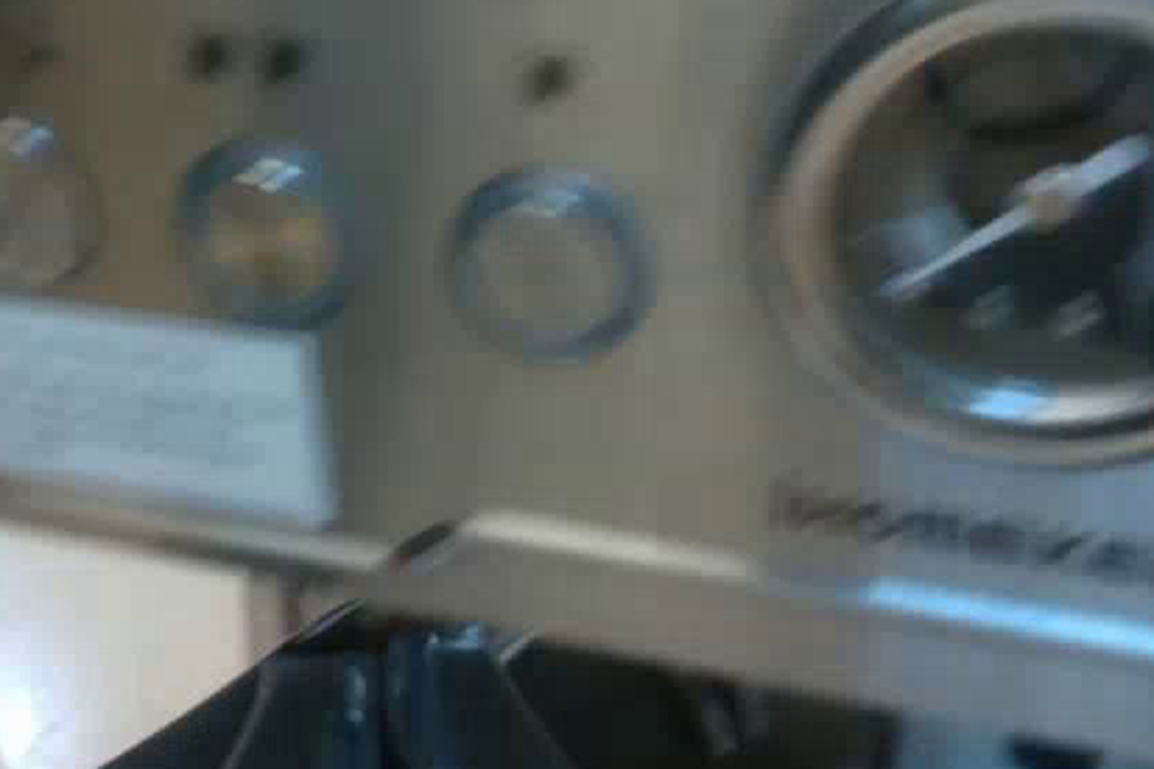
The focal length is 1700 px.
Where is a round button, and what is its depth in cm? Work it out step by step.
Location: (546, 247)
Endpoints: (451, 264), (644, 264)
Size in pixels = 644 − 451 = 193 px
Actual size ≈ 1.9 cm
Distance = focal length × actual size ÷ size in pixels = 1700 × 1.9 ÷ 193 = 16.7 cm
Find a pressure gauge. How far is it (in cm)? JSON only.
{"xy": [1004, 185], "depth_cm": 14.6}
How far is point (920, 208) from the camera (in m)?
0.150
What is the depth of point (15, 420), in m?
0.205
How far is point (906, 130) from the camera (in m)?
0.145
